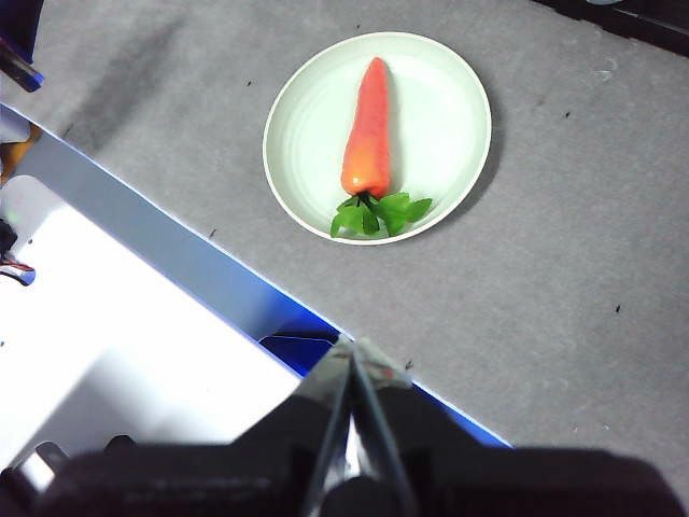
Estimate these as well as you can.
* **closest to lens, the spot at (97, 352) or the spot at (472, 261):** spot at (472, 261)
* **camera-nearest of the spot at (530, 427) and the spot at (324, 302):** spot at (530, 427)
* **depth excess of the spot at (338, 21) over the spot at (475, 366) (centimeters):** 11.2
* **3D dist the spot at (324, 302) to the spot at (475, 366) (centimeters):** 13.3
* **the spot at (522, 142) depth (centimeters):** 40.9
